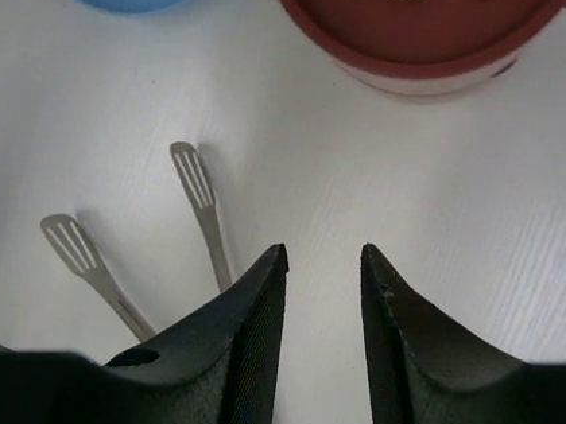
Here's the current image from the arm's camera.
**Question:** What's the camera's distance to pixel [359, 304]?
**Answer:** 406 mm

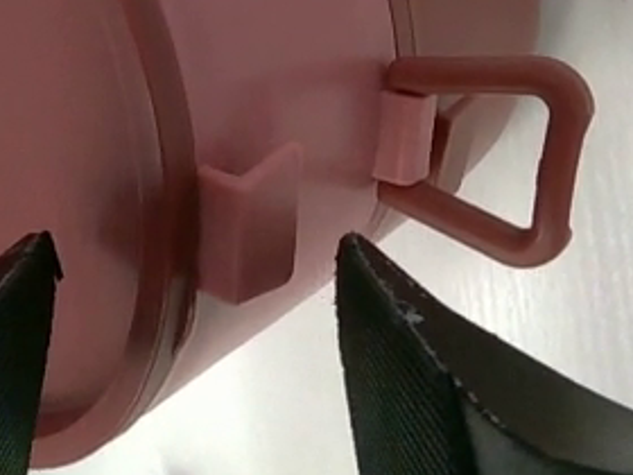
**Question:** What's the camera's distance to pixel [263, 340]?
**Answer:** 367 mm

